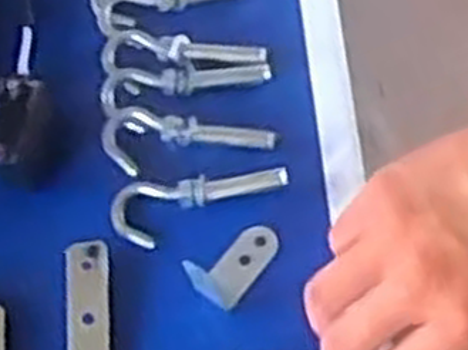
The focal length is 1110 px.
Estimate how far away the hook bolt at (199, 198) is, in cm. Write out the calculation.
Edge pixels: (126, 240), (282, 167)
Physical size ≈ 8.6 cm
Size in the image = √((282 − 126)² + (240 − 167)²) = 172 px
Depth = focal length × physical size / size in the image = 1110 × 8.6 / 172 = 55.5 cm
